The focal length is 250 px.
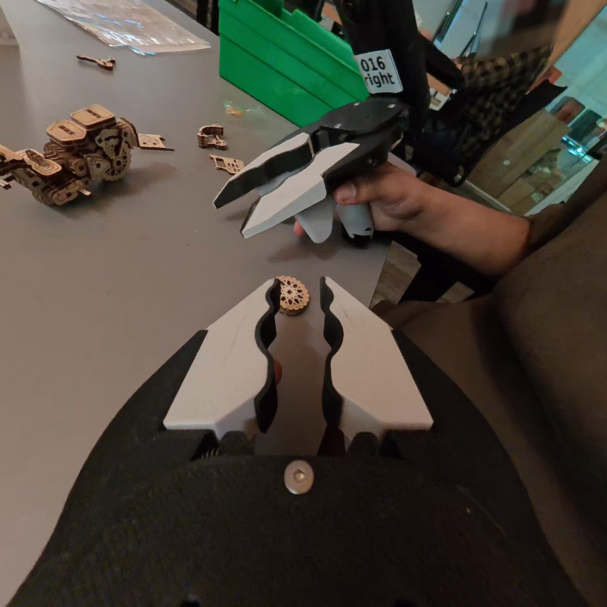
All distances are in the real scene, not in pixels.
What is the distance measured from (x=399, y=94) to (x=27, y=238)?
277 mm

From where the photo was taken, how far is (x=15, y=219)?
163 mm

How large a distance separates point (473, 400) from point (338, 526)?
0.530 ft

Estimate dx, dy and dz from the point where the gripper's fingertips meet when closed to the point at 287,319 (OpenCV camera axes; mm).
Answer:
(-12, 27, 48)

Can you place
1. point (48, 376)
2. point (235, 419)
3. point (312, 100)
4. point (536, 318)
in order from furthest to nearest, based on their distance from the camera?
point (312, 100), point (536, 318), point (48, 376), point (235, 419)

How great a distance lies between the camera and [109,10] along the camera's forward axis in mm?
396

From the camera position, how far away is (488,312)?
215 millimetres

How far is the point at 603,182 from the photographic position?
0.694 ft

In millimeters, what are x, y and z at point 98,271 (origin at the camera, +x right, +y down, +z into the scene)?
(-133, -21, 164)

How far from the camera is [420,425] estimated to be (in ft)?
0.208

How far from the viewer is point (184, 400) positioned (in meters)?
0.069

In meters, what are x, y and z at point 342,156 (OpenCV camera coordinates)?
(0.027, -0.102, 0.177)

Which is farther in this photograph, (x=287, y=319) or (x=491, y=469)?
(x=287, y=319)

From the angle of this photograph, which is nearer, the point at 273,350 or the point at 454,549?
the point at 454,549

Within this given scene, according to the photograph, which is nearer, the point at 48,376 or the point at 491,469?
the point at 491,469

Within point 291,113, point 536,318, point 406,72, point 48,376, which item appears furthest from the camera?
point 291,113

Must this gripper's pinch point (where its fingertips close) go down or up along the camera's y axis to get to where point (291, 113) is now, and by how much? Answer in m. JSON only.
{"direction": "up", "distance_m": 0.300}

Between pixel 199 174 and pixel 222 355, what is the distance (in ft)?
0.804

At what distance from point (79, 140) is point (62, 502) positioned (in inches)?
7.97

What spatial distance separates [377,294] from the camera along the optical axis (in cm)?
139.6

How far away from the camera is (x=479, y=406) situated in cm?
16.1

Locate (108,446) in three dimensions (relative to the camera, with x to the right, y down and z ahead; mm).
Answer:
(-45, 33, 58)

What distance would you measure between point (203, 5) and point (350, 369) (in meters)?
3.378

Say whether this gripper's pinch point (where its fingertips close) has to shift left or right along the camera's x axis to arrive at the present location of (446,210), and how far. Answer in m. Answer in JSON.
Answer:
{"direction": "right", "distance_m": 0.149}

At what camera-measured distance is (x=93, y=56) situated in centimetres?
30.7

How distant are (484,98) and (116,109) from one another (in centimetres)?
181.5

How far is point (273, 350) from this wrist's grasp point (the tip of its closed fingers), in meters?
0.059
